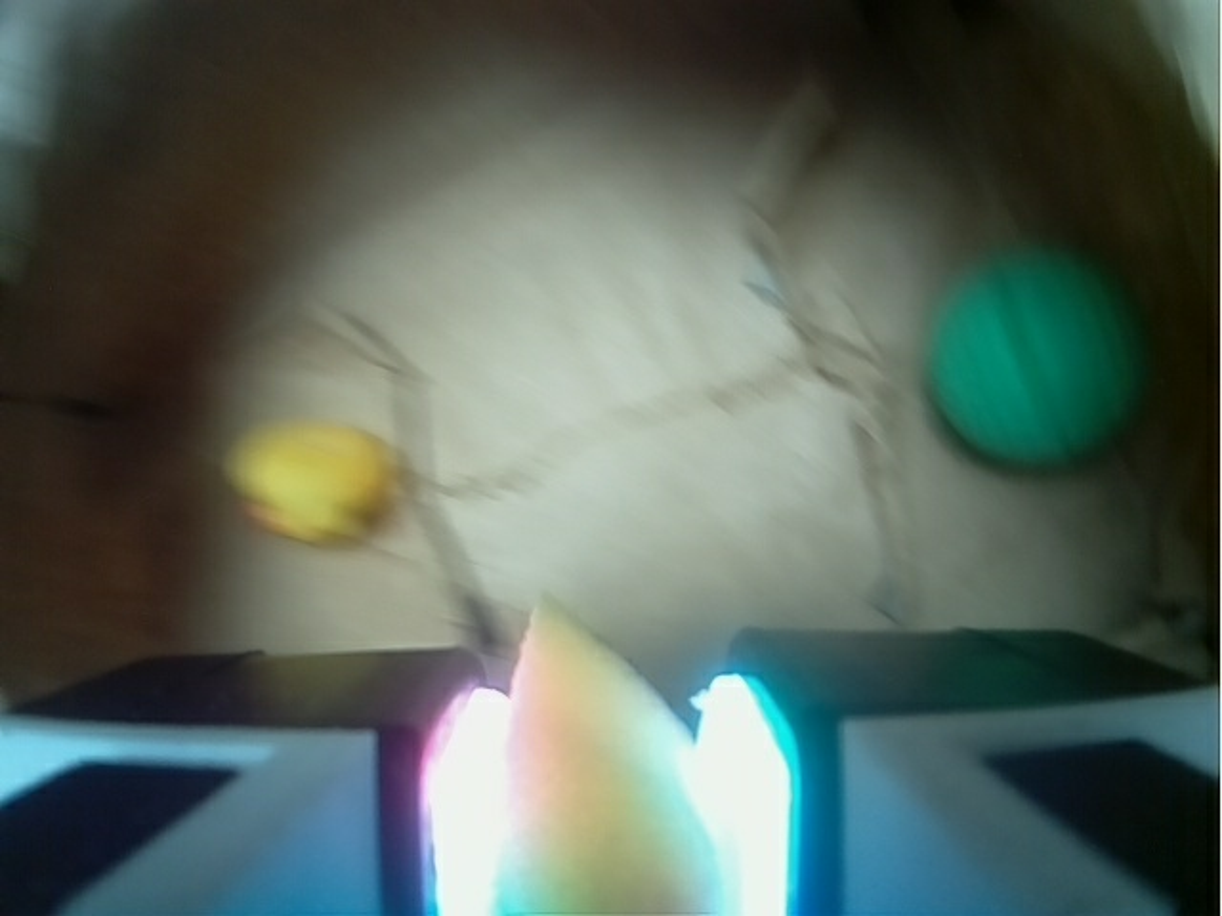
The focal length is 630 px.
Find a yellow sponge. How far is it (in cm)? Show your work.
Pixel: (316, 481)
Edges: (312, 422), (312, 542)
Size in pixels = 542 - 422 = 120 px
Real size ≈ 3.3 cm
Depth = focal length × real size / size in pixels = 630 × 3.3 / 120 = 17.3 cm
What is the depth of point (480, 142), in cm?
15.8
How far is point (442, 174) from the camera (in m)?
0.162
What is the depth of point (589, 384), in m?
0.159
